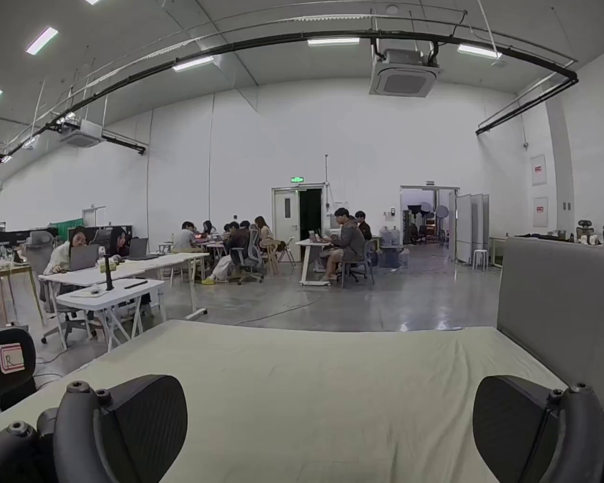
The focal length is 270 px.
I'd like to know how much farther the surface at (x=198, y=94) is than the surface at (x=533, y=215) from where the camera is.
144 cm

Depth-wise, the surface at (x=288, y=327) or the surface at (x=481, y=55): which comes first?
the surface at (x=288, y=327)

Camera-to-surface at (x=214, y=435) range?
61 cm

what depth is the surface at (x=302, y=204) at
727 cm

